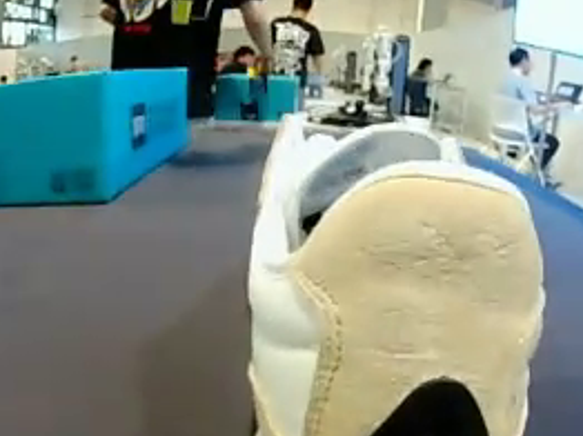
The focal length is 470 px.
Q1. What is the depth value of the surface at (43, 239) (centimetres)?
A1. 37.3 cm.

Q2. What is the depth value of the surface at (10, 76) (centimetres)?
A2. 581.1 cm.

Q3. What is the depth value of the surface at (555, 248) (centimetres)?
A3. 42.9 cm.

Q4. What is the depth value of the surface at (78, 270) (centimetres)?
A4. 31.6 cm.

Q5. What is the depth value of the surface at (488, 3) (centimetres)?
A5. 527.7 cm.

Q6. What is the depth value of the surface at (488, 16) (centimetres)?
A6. 511.3 cm.

